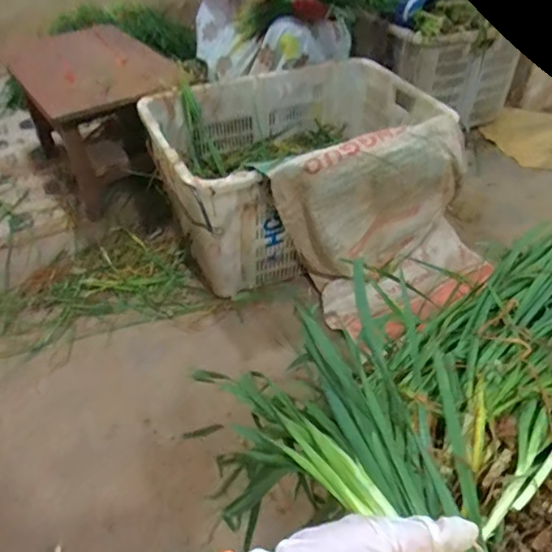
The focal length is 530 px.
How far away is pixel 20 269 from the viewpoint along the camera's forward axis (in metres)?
1.53

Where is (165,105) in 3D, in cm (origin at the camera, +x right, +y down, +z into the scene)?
(-30.7, -47.2, 147.9)

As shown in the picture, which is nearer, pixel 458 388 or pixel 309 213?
pixel 458 388

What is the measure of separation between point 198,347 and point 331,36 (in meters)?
1.10

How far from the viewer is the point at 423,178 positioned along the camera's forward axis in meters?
1.30

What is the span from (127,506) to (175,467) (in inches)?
4.10

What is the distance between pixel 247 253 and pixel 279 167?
0.27 meters

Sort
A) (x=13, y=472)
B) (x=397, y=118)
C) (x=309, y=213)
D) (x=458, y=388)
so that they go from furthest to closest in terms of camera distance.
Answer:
(x=397, y=118)
(x=309, y=213)
(x=13, y=472)
(x=458, y=388)

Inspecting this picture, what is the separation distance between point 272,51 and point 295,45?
0.268 ft

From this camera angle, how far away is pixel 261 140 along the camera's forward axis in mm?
1633

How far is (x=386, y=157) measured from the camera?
1172 mm

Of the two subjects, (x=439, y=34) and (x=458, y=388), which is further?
(x=439, y=34)

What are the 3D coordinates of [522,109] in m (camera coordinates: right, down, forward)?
(1.006, -0.678, 2.177)

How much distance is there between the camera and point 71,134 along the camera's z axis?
1.60 m

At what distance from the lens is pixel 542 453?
432 mm

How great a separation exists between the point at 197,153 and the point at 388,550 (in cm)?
139.2

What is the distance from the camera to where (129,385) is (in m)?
1.18

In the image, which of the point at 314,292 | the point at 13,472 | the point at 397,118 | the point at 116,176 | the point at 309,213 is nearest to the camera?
the point at 13,472

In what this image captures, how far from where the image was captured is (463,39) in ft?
5.74

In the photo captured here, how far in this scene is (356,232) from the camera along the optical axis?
130.4 cm

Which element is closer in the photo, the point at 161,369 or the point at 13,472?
the point at 13,472

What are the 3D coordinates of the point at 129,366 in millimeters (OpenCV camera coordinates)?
(-335, 207, 1218)

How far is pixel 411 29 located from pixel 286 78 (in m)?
0.50
